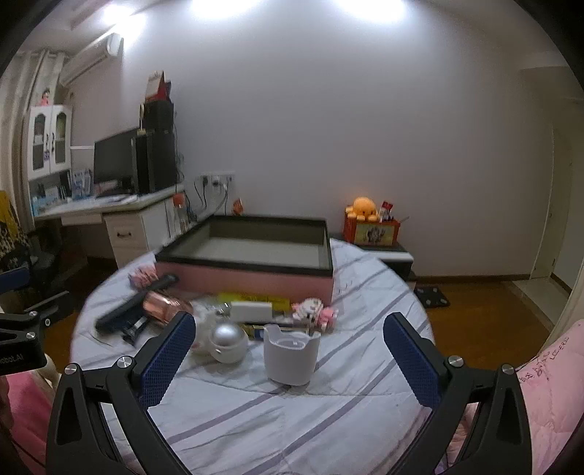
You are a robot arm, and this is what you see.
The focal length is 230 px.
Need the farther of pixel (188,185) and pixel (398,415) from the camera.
pixel (188,185)
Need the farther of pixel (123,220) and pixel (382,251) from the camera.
pixel (382,251)
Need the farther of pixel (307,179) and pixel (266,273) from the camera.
pixel (307,179)
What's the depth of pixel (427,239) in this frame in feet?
4.8
